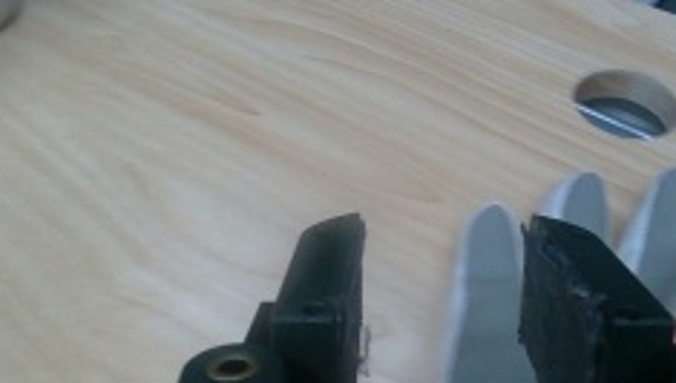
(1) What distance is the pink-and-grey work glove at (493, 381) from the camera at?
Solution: Its depth is about 6.7 inches.
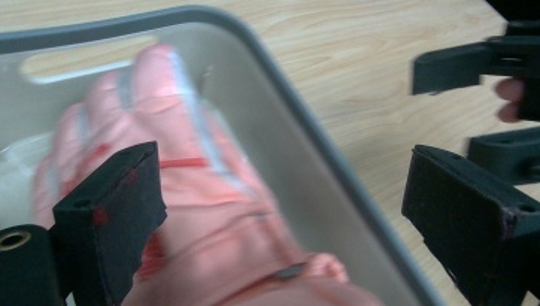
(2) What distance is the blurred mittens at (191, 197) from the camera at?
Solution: Its depth is about 5.6 inches.
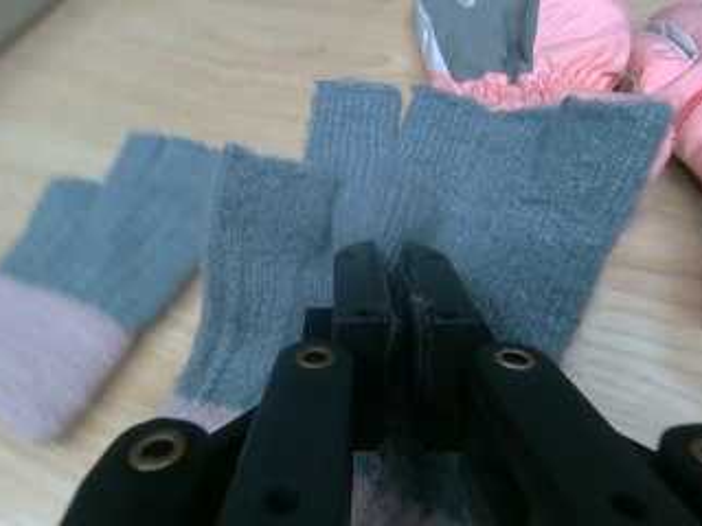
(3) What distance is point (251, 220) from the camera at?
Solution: Its depth is about 5.3 inches.
